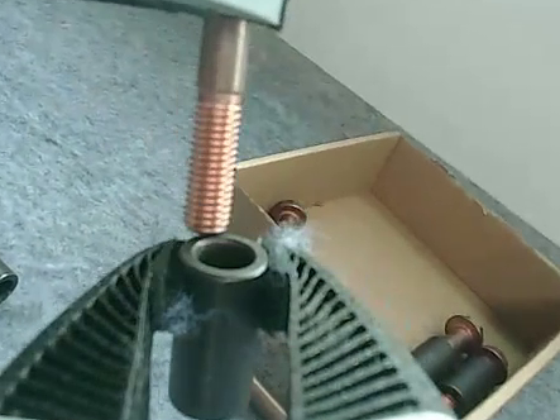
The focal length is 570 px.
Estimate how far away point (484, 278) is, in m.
0.347
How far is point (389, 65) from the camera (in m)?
0.501
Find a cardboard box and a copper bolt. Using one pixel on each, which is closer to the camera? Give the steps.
Cardboard box: pixel (420, 252), depth ~ 36.6 cm
Copper bolt: pixel (218, 117), depth ~ 10.7 cm
Comparison: 10.7 < 36.6
Answer: copper bolt
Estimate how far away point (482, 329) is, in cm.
30.4
